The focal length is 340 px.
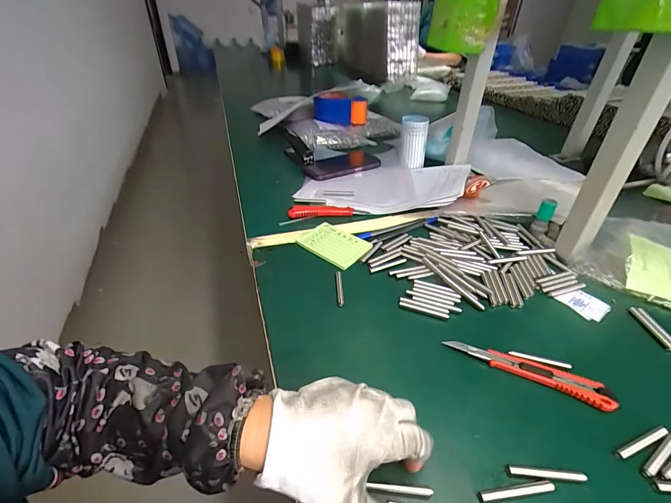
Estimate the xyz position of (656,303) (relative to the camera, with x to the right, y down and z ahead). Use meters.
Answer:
(0.406, 0.065, 0.436)

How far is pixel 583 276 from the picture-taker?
0.472 metres

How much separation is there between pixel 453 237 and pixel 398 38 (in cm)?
158.2

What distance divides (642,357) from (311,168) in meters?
0.632

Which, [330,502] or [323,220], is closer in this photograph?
[330,502]

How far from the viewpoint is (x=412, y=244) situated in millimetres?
517

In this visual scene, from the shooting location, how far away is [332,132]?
0.888 metres

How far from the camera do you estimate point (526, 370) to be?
34.6 cm

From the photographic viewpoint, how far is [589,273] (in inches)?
18.70

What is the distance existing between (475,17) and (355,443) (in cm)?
62.5

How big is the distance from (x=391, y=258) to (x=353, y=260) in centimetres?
5.5

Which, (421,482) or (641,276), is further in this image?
(641,276)

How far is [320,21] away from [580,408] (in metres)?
2.442

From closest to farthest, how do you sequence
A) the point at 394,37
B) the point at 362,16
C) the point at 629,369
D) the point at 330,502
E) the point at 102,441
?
1. the point at 330,502
2. the point at 102,441
3. the point at 629,369
4. the point at 394,37
5. the point at 362,16

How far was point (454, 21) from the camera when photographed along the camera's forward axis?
55.4 cm

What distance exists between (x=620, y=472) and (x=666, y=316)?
252 mm

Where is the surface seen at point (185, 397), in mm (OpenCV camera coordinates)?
(-106, 103, 244)

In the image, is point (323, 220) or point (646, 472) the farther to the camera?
point (323, 220)

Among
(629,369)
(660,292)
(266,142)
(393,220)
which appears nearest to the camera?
(629,369)

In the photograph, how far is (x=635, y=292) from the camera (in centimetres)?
44.5

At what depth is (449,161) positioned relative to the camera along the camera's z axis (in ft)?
2.442

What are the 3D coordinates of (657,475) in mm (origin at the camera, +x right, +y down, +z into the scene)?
(255, 177, 273)

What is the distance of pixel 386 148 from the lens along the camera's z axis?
2.905 ft
